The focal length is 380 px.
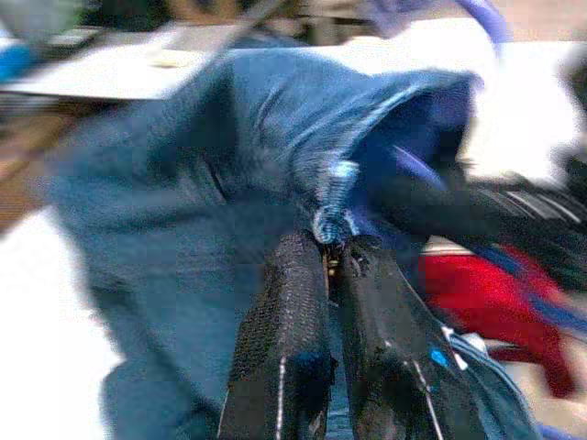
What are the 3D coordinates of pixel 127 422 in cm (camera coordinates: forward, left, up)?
(24.2, 11.2, -13.1)

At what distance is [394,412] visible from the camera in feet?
0.189

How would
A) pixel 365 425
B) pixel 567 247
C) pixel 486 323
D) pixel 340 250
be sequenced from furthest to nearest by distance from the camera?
pixel 486 323 → pixel 567 247 → pixel 340 250 → pixel 365 425

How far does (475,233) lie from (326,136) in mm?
75

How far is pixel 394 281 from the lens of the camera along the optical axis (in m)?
0.071

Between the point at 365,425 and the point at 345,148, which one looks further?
the point at 345,148

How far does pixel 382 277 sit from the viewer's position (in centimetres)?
7.1

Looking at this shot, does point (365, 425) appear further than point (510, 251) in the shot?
No

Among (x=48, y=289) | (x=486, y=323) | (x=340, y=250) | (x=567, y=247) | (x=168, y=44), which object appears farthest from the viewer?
(x=168, y=44)

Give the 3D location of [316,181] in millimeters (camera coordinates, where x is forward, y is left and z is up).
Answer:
(95, -5, 11)

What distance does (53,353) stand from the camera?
0.373 meters

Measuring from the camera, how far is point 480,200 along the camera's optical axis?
5.35 inches

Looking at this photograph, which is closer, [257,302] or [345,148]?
[257,302]

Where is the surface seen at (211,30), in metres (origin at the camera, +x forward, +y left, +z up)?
(0.862, 0.201, 0.454)

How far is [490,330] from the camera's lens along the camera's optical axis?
291mm

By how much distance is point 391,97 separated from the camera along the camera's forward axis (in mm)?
107

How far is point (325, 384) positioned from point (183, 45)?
3.085ft

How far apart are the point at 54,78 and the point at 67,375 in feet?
2.722

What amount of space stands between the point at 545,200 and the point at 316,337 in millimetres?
113

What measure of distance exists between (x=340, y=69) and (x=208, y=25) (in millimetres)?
898

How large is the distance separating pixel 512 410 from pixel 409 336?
227 mm

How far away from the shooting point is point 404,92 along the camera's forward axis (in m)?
0.109

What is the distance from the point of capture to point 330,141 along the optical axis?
0.324 feet
